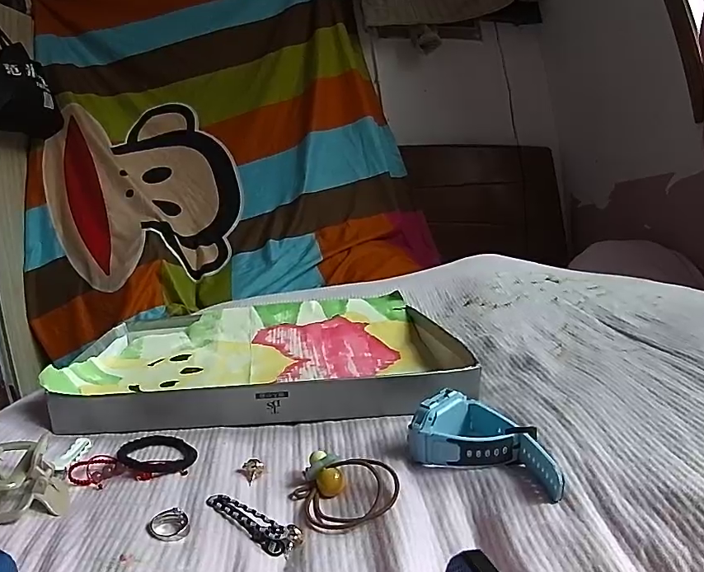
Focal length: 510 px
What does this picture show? A bed with a shallow box, a blue watch, a ring, hair ties and other small accessories laid out on it, in front of a colourful striped cloth with a cartoon monkey face.
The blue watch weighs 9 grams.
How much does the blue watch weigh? 9 grams
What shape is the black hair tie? It is a round loop.
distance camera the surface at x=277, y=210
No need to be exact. From where the picture was taken, the surface at x=277, y=210 is about 1.7 meters away.
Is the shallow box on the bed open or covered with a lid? Open, with no lid on
